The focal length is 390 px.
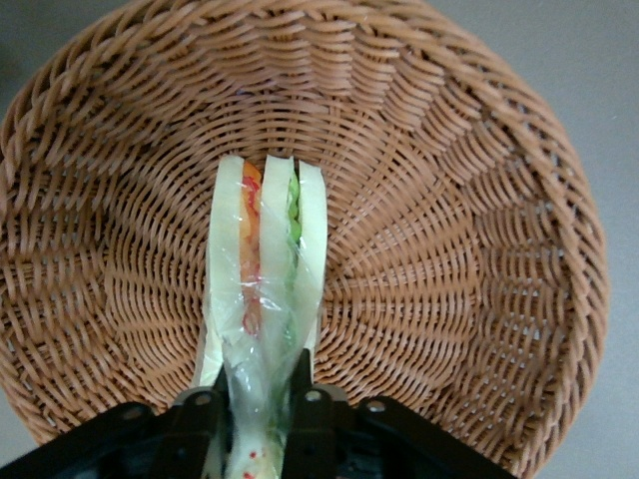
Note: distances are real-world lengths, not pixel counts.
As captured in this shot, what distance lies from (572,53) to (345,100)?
0.383ft

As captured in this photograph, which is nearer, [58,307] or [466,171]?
[466,171]

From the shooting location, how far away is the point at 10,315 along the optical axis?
19.4 cm

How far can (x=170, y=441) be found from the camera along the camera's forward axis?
93 mm

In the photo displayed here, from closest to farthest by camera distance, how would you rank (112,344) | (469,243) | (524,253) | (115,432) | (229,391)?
1. (115,432)
2. (229,391)
3. (524,253)
4. (469,243)
5. (112,344)

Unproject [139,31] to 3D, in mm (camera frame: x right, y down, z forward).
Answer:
(-71, -82, 149)

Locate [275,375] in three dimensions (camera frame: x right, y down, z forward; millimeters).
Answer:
(-17, 46, 137)

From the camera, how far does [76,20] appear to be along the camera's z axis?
20.5 cm

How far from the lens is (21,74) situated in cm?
21.4

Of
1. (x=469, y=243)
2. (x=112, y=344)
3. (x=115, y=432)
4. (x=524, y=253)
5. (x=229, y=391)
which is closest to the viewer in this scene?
(x=115, y=432)

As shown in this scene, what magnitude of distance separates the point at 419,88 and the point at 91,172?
0.542ft

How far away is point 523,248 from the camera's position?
18.0 cm

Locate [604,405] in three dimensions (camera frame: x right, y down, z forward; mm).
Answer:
(173, 99, 236)

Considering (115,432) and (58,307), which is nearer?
(115,432)

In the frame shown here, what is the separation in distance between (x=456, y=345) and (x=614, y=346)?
0.313 ft

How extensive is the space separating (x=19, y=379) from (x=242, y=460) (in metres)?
0.148

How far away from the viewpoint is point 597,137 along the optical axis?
20.1 centimetres

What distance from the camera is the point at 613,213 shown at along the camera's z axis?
8.25 inches

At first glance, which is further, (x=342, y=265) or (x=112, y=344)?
(x=112, y=344)

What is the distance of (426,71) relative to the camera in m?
0.154

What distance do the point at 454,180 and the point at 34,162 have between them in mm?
198

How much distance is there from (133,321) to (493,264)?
0.208 metres

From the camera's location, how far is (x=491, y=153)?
16.6cm
